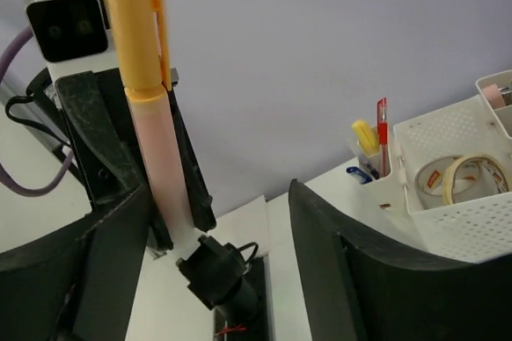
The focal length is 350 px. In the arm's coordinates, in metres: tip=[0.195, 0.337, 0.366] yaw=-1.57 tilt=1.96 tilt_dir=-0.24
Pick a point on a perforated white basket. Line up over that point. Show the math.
Perforated white basket: pixel (470, 231)
Going straight down, the gripper lands at: (220, 190)
Error right in the image ≈ 0.148 m
Error up in the image ≈ 0.190 m, ignoring height (the point only appears below the landing spot because of the viewpoint)
Image right, in the arm's axes = (cos(yaw), sin(yaw)) = (cos(-1.57), sin(-1.57)) = (0.001, -1.000)
Image up, in the arm's axes = (-sin(yaw), cos(yaw)) = (1.000, 0.001)
Move = error right × image right + error up × image up = 0.148 × (0.001, -1.000) + 0.190 × (1.000, 0.001) = (0.190, -0.148) m
Goal = tip + move = (0.195, 0.337) + (0.190, -0.148) = (0.385, 0.189) m
Distance to move = √(0.190² + (-0.148)²) = 0.241 m
Already lined up (within 0.02 m)? 0.241 ≥ 0.02, so no
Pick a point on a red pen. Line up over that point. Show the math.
Red pen: pixel (382, 105)
Going straight down, the gripper lands at: (220, 190)
Error right in the image ≈ 0.147 m
Error up in the image ≈ 0.332 m
Image right, in the arm's axes = (cos(yaw), sin(yaw)) = (cos(-1.57), sin(-1.57)) = (0.001, -1.000)
Image up, in the arm's axes = (-sin(yaw), cos(yaw)) = (1.000, 0.001)
Move = error right × image right + error up × image up = 0.147 × (0.001, -1.000) + 0.332 × (1.000, 0.001) = (0.332, -0.147) m
Goal = tip + move = (0.195, 0.337) + (0.332, -0.147) = (0.527, 0.190) m
Distance to move = √(0.332² + (-0.147)²) = 0.363 m
Already lined up (within 0.02 m)? 0.363 ≥ 0.02, so no
